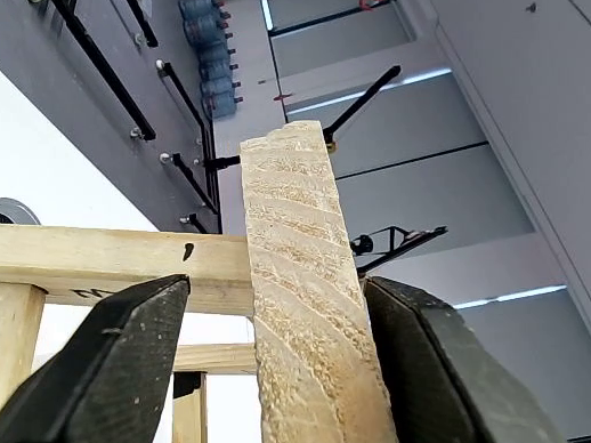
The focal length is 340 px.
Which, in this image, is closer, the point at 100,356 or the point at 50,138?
the point at 100,356

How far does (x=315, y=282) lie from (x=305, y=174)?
0.129 feet

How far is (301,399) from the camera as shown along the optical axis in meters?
0.068

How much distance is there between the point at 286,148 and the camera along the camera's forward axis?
4.67 inches

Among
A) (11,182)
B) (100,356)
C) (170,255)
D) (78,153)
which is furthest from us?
(78,153)

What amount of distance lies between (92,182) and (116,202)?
44mm

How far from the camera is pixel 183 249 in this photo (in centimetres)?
12.3

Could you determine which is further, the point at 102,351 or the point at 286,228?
the point at 286,228

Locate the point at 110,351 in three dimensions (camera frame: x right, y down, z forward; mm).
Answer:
(-33, 23, 59)

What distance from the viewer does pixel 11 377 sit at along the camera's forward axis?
10.7 cm

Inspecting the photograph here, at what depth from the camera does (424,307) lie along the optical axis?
71 millimetres

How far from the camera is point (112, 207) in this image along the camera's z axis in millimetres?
408

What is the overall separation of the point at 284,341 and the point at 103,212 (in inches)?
15.01

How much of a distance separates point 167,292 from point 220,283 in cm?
3.3

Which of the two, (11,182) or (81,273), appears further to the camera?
(11,182)

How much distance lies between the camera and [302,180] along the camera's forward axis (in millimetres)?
109

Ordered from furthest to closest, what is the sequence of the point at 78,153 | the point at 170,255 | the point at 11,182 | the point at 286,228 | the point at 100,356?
1. the point at 78,153
2. the point at 11,182
3. the point at 170,255
4. the point at 286,228
5. the point at 100,356

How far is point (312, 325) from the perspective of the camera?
7.8 centimetres

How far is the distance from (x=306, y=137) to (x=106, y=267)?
0.289 feet

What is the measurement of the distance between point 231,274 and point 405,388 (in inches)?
2.68

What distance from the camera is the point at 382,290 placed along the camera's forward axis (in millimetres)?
84

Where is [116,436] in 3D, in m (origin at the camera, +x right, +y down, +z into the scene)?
(-0.033, 0.040, 0.059)

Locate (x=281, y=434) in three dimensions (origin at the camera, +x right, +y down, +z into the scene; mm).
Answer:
(-3, 42, 65)
